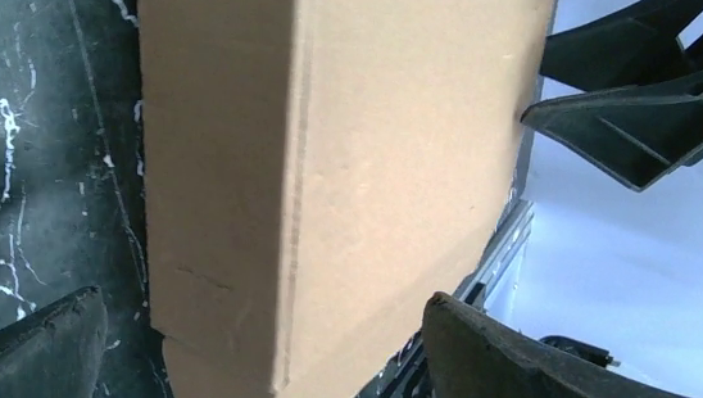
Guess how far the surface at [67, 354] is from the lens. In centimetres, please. ~11.1 cm
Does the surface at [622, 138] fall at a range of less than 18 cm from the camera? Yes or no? no
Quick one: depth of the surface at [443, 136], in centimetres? ~24.8 cm
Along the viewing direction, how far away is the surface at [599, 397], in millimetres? ~79 mm
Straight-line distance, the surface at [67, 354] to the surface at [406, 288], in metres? ~0.170 m
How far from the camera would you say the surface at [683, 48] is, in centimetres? ~37.0 cm
